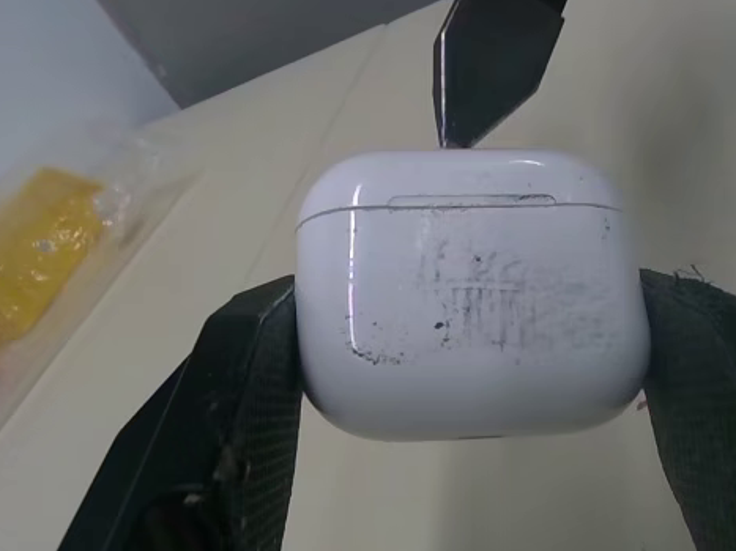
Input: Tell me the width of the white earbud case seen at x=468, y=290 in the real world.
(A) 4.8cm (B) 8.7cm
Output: (A)
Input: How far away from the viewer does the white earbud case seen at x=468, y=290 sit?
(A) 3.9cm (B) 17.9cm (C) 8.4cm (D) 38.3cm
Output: (C)
